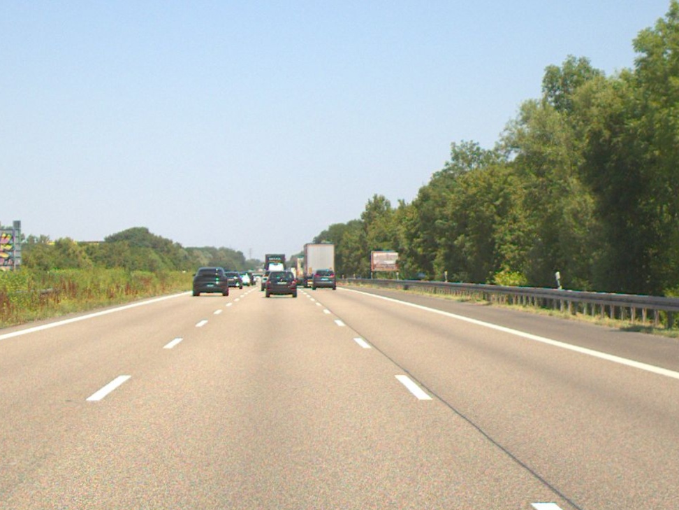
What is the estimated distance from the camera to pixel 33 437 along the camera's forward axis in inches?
805

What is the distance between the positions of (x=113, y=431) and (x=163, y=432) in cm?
46

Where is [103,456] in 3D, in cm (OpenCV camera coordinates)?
(-186, 157, 1880)

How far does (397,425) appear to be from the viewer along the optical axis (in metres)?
22.4

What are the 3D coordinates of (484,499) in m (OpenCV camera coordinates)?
(0.94, 1.57, 15.52)

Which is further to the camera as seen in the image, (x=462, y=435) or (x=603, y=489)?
(x=462, y=435)

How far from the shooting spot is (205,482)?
54.5 ft

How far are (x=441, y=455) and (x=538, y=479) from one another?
216 centimetres

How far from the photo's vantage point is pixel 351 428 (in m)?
21.9

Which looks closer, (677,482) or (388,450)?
(677,482)

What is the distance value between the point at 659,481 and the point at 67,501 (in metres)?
4.25

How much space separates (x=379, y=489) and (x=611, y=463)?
9.03 ft

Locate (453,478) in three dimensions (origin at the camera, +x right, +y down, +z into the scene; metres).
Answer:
(0.81, 1.58, 17.02)

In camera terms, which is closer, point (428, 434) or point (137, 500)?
point (137, 500)

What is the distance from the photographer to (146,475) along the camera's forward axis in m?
17.1

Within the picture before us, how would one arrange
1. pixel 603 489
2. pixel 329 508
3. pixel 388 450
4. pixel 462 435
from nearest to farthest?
pixel 329 508 < pixel 603 489 < pixel 388 450 < pixel 462 435

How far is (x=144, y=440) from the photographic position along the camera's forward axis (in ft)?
67.0

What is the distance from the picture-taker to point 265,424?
887 inches

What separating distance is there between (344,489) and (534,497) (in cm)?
134

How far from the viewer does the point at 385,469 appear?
17.8 m

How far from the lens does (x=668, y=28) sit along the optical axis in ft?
238

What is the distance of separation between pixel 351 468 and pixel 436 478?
93 centimetres

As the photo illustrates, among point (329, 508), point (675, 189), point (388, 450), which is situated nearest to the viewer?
point (329, 508)
